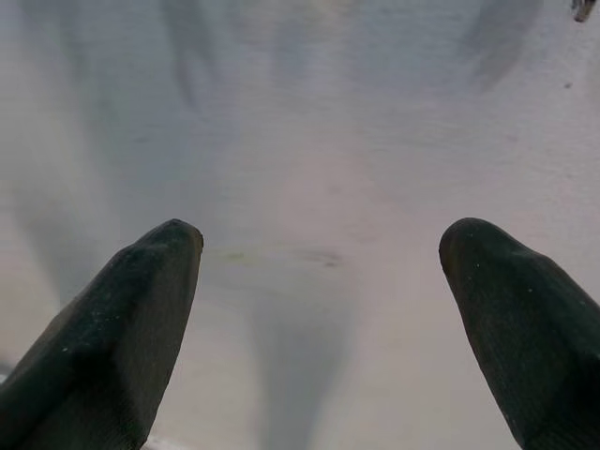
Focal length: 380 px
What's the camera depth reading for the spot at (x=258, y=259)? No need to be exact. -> about 339 mm
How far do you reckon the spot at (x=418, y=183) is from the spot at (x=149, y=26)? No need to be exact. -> about 197 mm
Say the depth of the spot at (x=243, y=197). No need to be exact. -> about 302 mm
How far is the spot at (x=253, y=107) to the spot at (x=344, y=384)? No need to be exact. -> about 317 mm
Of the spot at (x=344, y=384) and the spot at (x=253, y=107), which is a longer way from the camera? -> the spot at (x=344, y=384)
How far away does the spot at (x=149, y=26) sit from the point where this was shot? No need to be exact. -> about 234 mm
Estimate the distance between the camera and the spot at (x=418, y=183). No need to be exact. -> about 255 mm
